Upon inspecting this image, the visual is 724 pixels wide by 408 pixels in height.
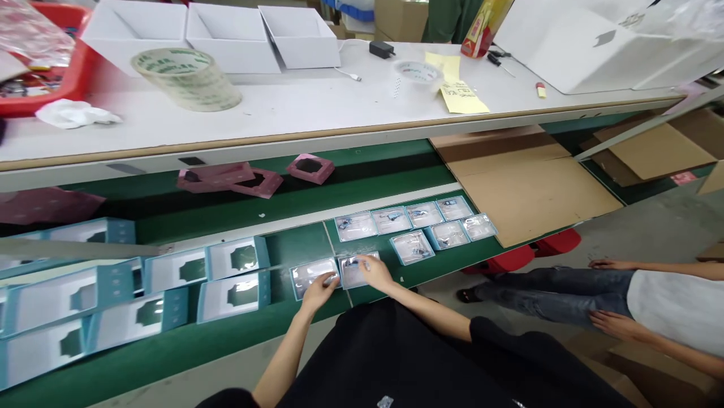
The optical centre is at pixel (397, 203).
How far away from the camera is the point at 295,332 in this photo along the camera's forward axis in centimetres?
39.0

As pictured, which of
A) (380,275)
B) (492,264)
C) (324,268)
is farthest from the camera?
(492,264)

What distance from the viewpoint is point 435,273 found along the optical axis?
689 mm

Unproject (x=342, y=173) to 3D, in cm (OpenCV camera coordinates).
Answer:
(-24.6, -17.7, 79.9)

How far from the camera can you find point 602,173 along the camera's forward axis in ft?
3.789

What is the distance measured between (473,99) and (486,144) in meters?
0.703

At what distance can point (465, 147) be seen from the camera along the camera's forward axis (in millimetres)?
973

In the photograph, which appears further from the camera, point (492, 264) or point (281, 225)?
point (492, 264)

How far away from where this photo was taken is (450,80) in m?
0.422

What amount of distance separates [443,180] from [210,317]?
1012 millimetres

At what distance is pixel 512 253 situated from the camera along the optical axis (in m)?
1.075

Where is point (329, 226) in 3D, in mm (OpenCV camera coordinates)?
(-258, 115, 675)

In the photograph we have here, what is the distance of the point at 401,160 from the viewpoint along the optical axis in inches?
34.19

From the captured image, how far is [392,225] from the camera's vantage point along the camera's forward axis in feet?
2.267

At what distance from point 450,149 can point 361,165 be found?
1.620 feet

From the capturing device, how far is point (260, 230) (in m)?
0.653

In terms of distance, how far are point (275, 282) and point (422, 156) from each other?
0.904m

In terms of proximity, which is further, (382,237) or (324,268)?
(382,237)

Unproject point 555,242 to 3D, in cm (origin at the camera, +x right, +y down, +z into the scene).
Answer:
(109.2, 35.6, 122.9)

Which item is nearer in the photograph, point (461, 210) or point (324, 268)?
point (324, 268)

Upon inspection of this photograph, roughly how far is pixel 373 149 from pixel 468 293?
144.7cm

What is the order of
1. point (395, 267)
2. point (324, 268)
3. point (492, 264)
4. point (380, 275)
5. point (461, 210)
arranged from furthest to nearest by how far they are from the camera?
1. point (492, 264)
2. point (461, 210)
3. point (395, 267)
4. point (324, 268)
5. point (380, 275)

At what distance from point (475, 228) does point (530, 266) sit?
175.8cm
